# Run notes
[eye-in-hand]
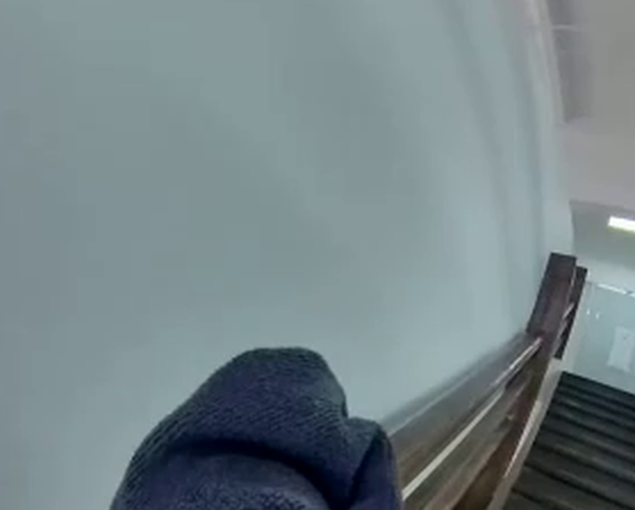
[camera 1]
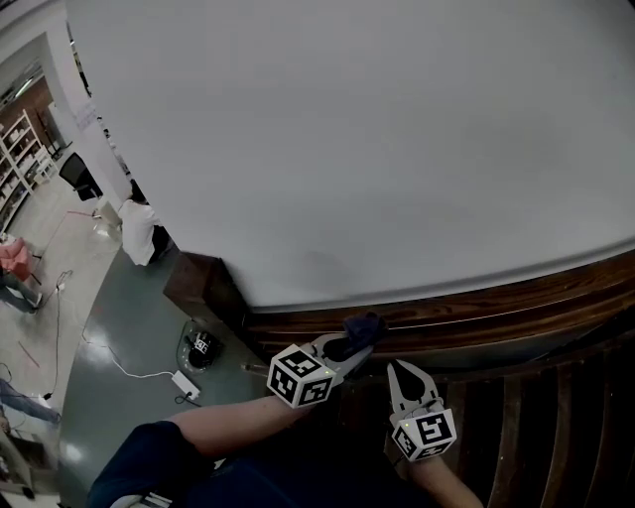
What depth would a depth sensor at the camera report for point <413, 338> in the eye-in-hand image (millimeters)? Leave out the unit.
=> 537
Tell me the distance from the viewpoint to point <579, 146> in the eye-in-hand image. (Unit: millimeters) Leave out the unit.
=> 3935
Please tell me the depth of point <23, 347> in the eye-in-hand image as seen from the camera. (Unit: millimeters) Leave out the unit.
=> 167
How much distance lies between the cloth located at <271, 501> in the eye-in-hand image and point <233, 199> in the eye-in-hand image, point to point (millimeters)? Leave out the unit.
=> 241
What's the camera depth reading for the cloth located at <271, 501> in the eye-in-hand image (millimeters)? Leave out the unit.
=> 65
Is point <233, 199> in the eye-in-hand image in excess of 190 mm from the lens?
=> yep
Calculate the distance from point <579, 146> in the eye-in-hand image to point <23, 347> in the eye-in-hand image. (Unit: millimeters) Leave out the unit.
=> 5330
